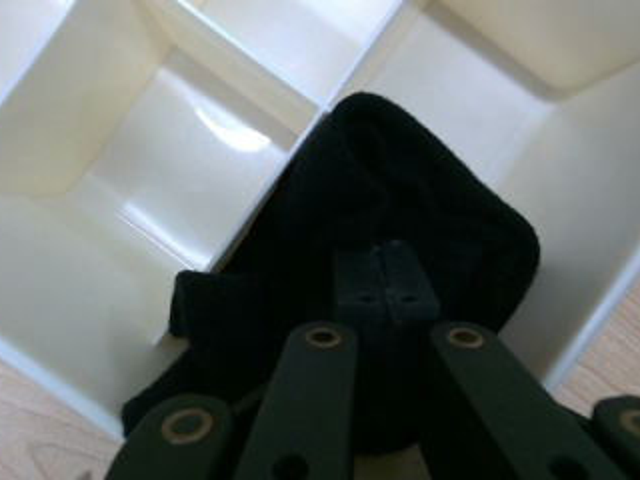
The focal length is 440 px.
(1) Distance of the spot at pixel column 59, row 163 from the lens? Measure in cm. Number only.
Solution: 12.4
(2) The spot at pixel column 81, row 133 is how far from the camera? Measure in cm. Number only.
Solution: 12.4
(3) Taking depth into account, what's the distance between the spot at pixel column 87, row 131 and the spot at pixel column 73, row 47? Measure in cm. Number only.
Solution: 3.0
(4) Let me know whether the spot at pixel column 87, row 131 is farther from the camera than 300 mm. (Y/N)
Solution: N.
